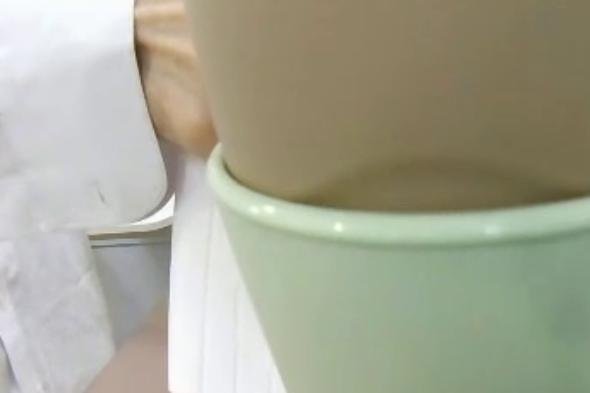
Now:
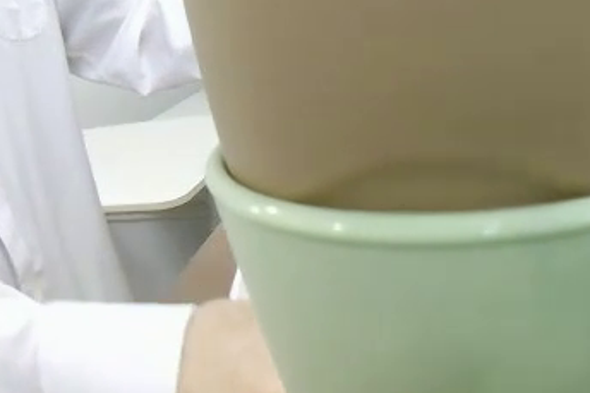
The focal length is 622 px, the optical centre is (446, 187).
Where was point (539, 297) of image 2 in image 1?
moved
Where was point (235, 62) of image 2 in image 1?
on the gripper
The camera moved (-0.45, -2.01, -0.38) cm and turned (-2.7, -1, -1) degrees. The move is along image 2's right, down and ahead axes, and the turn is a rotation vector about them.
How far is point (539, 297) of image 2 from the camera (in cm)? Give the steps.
Same point in image 1: it moved, so can't triangulate
Estimated depth ≈ 6.5 cm
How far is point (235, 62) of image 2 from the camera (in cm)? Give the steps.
Same point in image 1: it moves with the camera, so can't triangulate
Estimated depth ≈ 6.7 cm
